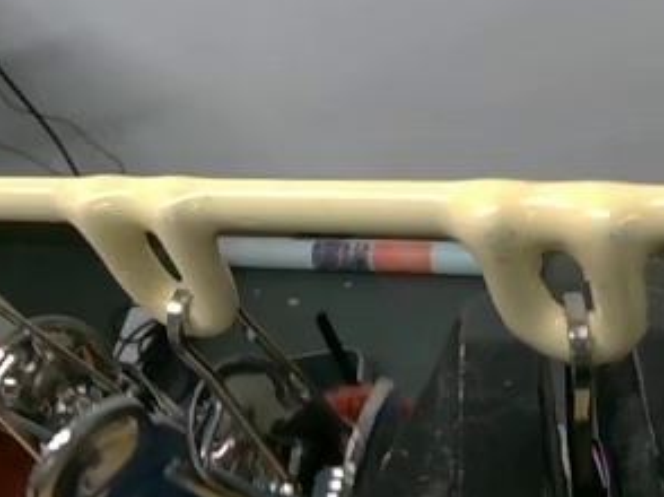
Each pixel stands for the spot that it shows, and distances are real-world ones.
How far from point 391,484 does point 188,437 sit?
0.038 metres

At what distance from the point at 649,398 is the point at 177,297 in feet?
0.174

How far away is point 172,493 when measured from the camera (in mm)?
104

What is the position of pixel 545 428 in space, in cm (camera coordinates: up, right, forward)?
(-1.4, 1.7, 6.8)

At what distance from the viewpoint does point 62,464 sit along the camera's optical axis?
3.96 inches

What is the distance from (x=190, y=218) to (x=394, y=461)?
0.034 metres

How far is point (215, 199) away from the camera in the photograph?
0.088m

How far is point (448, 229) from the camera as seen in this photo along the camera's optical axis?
0.245 ft

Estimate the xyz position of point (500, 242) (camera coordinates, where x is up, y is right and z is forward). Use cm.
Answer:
(0.0, 1.4, 7.0)

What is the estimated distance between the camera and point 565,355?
75mm

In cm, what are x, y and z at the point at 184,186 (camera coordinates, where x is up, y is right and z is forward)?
(0.6, -1.4, 9.0)

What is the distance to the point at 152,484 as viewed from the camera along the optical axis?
0.103 m

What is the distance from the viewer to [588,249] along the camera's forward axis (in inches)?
2.65

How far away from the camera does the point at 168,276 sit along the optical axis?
0.329ft

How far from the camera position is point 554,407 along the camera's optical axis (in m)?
0.071

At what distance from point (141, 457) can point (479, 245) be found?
2.02 inches
